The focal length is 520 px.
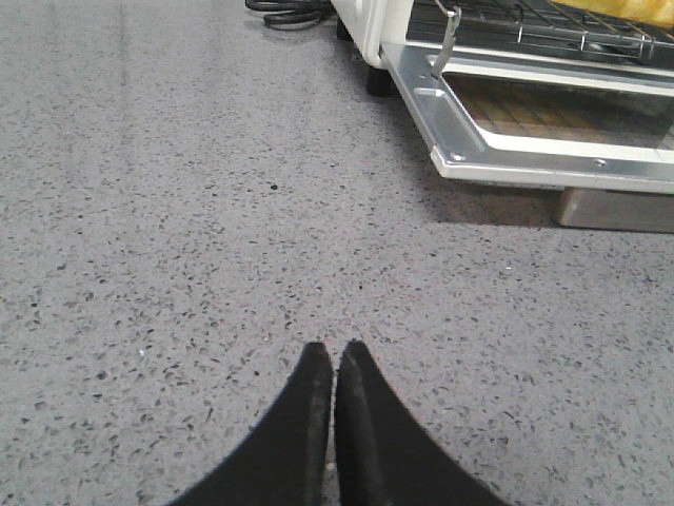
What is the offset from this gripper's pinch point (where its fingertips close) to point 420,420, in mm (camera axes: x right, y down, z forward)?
(26, 26, 47)

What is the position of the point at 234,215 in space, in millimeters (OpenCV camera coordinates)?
(-47, -8, 237)

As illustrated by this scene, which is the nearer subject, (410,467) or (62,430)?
(410,467)

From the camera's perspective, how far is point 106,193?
0.24 metres

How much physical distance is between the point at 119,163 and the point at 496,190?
7.88 inches

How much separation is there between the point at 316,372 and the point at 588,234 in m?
0.22

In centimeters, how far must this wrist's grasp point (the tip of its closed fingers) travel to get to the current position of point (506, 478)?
7.1

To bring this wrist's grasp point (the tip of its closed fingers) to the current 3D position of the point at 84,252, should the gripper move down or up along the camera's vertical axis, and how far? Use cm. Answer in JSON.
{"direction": "up", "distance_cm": 2.5}

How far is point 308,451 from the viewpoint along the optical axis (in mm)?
72

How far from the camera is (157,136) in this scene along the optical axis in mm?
288

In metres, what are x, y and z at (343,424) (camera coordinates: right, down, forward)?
(0.001, 0.034, 0.094)

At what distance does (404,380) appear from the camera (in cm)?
17.5

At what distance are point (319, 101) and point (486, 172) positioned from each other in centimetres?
16.3

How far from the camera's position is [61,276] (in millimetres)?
191

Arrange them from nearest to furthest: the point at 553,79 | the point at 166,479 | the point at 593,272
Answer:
the point at 166,479 → the point at 593,272 → the point at 553,79

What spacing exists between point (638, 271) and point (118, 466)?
232 mm

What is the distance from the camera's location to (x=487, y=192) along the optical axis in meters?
0.29

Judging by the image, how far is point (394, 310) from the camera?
0.20 metres

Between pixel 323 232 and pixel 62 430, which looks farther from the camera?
pixel 323 232

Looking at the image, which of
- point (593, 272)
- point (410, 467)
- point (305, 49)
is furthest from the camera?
point (305, 49)

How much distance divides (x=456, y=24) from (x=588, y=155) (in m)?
0.10

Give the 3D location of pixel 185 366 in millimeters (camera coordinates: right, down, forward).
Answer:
(-49, 43, 167)

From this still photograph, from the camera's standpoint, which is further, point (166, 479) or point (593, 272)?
point (593, 272)

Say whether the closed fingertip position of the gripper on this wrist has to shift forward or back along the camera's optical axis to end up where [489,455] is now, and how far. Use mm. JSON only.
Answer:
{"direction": "forward", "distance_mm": 40}

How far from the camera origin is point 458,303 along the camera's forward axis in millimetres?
210

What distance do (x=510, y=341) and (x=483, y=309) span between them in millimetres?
17

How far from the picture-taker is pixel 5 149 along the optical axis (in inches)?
10.05
